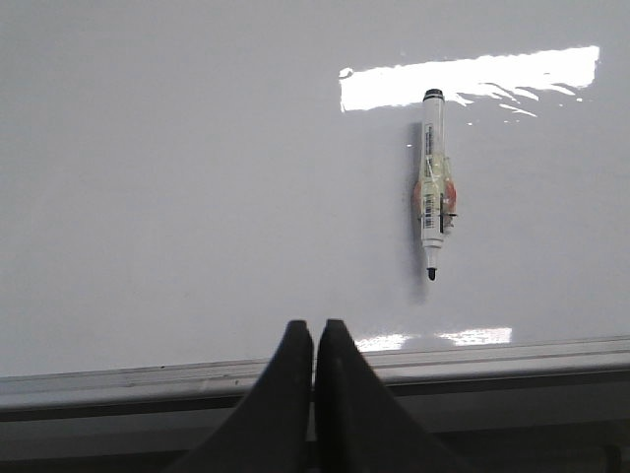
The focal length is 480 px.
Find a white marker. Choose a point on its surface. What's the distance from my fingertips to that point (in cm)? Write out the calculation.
Where the fingertips would meet: pixel (313, 355), depth: about 11.6 cm
White marker: pixel (436, 196), depth: about 32.4 cm
Forward = object depth - fingertip depth = 32.4 - 11.6 = 20.8 cm
Right of the fingertips: about 8.1 cm
Down from the fingertips: about -4.7 cm
Straight-line distance = sqrt(forward^2 + right^2 + down^2) = sqrt(20.8^2 + 8.1^2 + (-4.7)^2) = 22.8 cm
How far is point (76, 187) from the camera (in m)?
0.35
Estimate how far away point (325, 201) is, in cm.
34.4
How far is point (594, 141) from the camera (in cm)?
36.0
